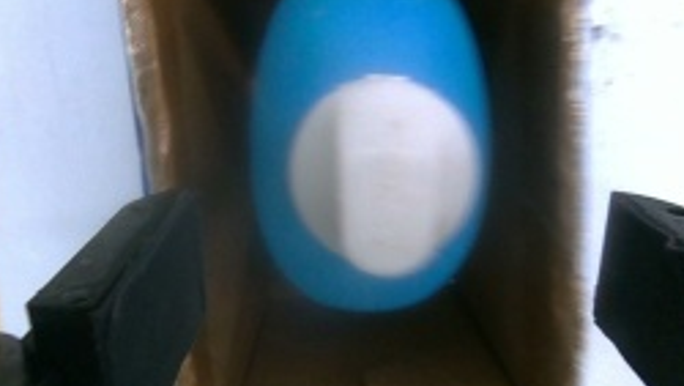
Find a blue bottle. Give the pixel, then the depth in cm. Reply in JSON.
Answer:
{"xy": [370, 151], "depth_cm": 12.0}

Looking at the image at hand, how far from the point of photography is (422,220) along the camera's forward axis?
0.12 m

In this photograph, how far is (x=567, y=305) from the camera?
139 millimetres

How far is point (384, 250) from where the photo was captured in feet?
0.41

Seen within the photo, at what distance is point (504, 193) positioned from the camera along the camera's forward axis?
0.546ft

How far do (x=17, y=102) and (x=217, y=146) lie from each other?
16.9 cm

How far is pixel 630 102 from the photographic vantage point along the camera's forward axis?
0.29 meters

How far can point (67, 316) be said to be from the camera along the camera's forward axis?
6.5 centimetres

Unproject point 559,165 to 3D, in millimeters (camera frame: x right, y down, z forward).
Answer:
(50, -6, 136)

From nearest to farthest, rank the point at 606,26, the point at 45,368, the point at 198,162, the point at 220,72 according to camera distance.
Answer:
1. the point at 45,368
2. the point at 198,162
3. the point at 220,72
4. the point at 606,26

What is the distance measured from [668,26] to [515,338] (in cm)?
20.9

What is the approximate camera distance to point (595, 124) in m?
0.30

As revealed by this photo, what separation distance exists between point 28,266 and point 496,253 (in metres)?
0.25

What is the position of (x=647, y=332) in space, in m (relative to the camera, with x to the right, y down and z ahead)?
(0.045, 0.021, 0.088)

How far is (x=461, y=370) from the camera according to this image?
0.17 m

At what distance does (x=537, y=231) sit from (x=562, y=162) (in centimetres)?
2.1

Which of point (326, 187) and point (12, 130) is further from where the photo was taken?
point (12, 130)

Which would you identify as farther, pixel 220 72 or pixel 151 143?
pixel 220 72
